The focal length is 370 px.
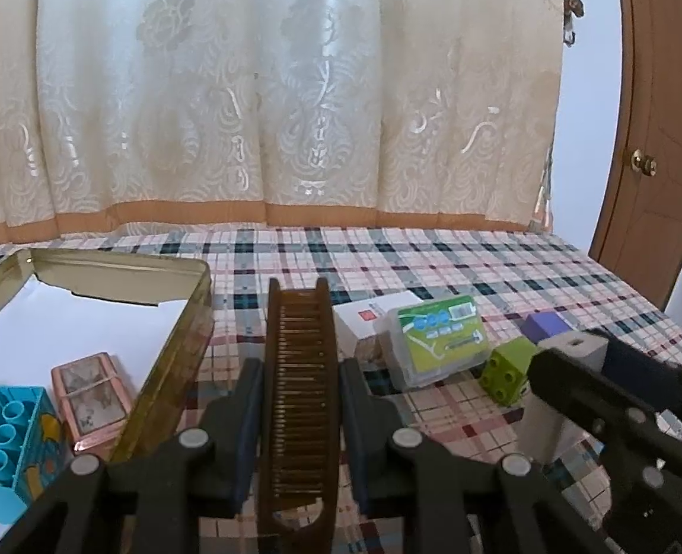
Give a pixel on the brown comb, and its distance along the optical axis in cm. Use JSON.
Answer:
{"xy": [298, 410], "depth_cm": 10.3}

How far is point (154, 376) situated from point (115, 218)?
1.136 ft

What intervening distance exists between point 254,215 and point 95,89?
263mm

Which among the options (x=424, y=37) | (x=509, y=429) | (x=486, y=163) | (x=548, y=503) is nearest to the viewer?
(x=548, y=503)

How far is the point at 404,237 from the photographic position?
48.2 centimetres

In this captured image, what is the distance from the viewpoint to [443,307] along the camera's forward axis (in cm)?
24.5

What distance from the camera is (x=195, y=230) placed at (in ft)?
1.383

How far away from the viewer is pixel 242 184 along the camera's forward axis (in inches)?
16.69

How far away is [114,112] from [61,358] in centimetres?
30.7

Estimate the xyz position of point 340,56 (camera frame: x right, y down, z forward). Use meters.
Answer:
(0.006, -0.257, 0.368)

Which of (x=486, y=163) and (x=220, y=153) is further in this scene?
(x=486, y=163)

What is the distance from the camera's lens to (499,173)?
0.506 metres

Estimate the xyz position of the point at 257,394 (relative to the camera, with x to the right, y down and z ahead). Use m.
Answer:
(-0.024, 0.035, 0.101)

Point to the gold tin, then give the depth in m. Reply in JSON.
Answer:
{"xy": [175, 377], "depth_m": 0.175}

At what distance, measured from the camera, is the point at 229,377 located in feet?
0.735

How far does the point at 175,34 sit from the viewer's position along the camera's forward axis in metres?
0.308

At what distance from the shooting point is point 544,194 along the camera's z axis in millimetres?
606

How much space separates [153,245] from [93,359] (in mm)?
225

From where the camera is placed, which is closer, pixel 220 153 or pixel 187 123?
pixel 187 123
